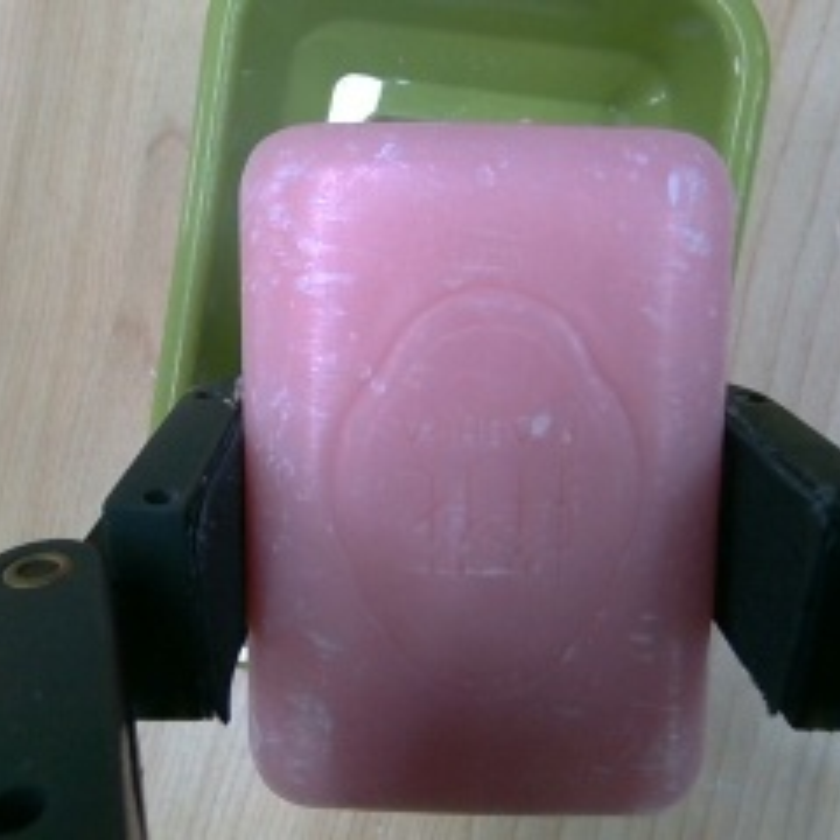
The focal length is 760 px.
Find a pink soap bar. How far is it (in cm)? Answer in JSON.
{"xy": [488, 264], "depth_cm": 6.9}
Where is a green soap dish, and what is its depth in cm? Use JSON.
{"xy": [589, 61], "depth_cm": 13.4}
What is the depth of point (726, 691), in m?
0.158
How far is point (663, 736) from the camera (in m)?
0.082
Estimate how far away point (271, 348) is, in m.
0.072
